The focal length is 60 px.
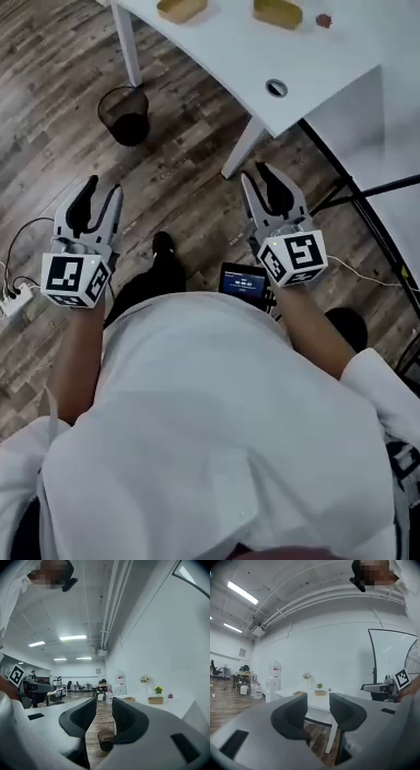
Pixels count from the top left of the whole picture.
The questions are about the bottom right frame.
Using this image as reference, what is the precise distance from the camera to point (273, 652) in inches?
80.18

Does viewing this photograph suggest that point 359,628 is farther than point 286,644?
No

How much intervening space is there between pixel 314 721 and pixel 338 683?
955 mm

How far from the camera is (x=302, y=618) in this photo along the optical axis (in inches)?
67.95

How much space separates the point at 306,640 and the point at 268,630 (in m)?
3.024

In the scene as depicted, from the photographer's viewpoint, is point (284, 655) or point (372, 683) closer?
point (372, 683)

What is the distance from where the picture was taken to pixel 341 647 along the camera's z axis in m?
1.101

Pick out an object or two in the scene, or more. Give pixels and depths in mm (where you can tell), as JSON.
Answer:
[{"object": "water dispenser", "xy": [273, 682]}, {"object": "containers", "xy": [320, 692], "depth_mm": 821}]

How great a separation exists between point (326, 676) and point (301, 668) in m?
0.590

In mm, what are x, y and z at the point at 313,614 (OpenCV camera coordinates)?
(-60, -1537, 1579)

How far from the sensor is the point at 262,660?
2.362 m

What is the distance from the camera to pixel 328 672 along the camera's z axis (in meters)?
1.125

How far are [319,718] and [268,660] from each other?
2.501 meters

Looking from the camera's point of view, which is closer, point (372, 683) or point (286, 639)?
point (372, 683)

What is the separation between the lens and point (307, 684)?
3.693 feet

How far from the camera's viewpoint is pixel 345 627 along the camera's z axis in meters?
1.126

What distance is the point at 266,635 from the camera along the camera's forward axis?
8.924 ft

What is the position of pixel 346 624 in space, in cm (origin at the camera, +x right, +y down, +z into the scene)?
(66.7, -87.8, 112.5)
